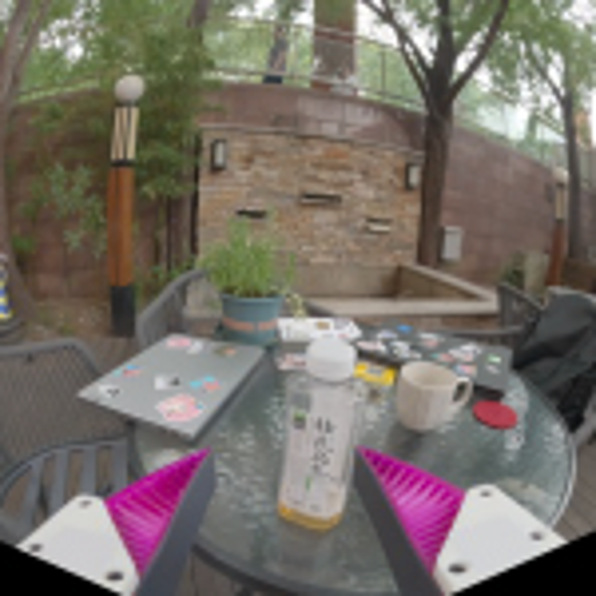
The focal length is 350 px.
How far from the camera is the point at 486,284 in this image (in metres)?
4.656

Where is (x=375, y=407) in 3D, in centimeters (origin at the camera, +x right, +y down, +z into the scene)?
(12.9, 17.8, 54.3)

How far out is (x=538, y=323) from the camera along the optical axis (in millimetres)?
782

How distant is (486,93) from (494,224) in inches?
80.74

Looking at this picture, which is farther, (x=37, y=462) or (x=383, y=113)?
(x=383, y=113)

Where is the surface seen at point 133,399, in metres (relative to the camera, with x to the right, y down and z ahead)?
(-0.255, 0.155, 0.479)

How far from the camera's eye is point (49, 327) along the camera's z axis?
2487 millimetres

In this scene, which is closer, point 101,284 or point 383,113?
point 101,284

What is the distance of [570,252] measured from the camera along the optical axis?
421.3 cm

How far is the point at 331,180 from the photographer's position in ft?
12.023

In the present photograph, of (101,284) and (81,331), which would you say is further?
(101,284)

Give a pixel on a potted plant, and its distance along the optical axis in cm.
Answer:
(252, 268), 70.8 cm

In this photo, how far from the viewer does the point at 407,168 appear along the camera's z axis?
3.865 meters

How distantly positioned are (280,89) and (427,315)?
281.5 cm

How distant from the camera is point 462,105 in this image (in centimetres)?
384.6

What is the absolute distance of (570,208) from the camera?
4.077 meters

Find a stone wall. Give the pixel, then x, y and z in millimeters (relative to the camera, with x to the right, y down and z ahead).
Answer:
[327,192], at (329, -1157, 3683)

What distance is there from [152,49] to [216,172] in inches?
58.22

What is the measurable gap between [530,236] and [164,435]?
6.029 m
